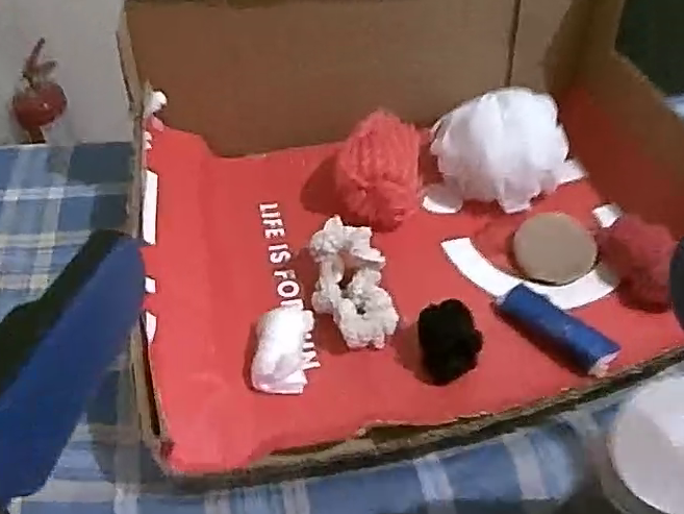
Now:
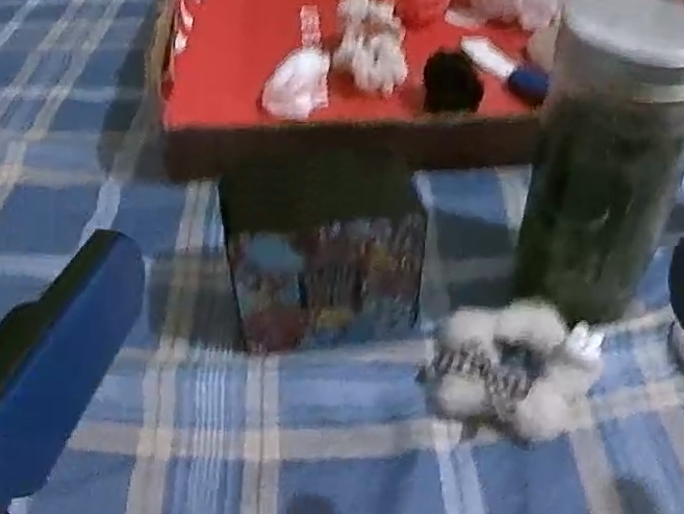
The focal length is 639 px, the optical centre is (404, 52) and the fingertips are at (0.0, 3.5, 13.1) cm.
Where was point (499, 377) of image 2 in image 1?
out of view
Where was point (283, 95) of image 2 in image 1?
[274, 377]
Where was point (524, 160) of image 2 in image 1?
[530, 422]
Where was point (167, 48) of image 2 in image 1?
[143, 351]
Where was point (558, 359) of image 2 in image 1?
out of view
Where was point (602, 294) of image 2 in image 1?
out of view
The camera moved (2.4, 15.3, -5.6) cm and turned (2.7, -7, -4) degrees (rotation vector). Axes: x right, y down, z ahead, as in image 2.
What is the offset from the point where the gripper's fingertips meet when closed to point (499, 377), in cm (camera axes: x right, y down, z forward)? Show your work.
Same point in image 1: out of view, so can't triangulate
Depth by eye ≈ 20.1 cm
Right of the camera ≈ 3.3 cm
Down from the camera ≈ 11.3 cm
Offset = (right, down, depth) - fingertips = (3.3, 11.3, 20.1) - (0.0, 3.5, 13.1) = (3.3, 7.8, 7.0) cm
Would the fingertips close on that exact spot? no
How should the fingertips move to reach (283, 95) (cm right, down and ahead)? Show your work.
Same point in image 1: (274, 377)
Lens distortion: too large to triangulate
Depth by eye ≈ 34.8 cm
Right of the camera = (x - centre x) · depth / focal length = (283 - 404) · 34.8 / 639 = -6.6 cm
Down from the camera = (y - centre y) · depth / focal length = (95 - 52) · 34.8 / 639 = 2.3 cm
Offset = (right, down, depth) - fingertips = (-6.6, 2.3, 34.8) - (0.0, 3.5, 13.1) = (-6.6, -1.2, 21.7) cm
Would the fingertips close on that exact spot? no
